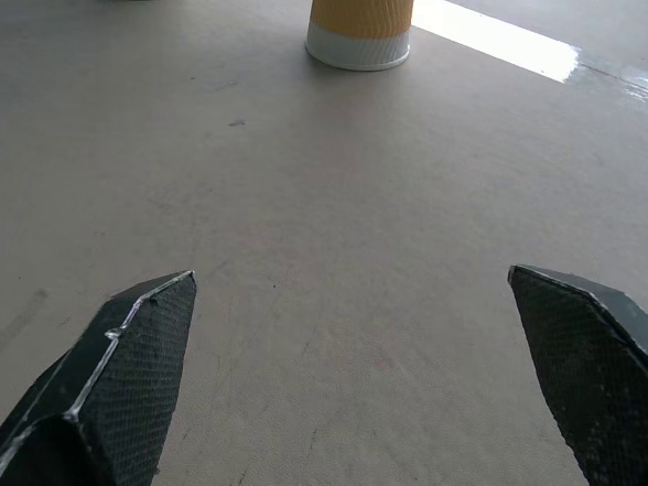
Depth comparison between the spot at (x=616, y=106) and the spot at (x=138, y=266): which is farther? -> spot at (x=616, y=106)
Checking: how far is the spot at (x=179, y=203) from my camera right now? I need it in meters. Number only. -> 0.198
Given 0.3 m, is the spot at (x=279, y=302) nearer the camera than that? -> yes
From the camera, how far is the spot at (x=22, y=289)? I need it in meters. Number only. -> 0.165
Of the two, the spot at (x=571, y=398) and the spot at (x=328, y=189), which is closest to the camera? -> spot at (x=571, y=398)
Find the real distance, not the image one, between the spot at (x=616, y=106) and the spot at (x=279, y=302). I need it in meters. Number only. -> 0.242
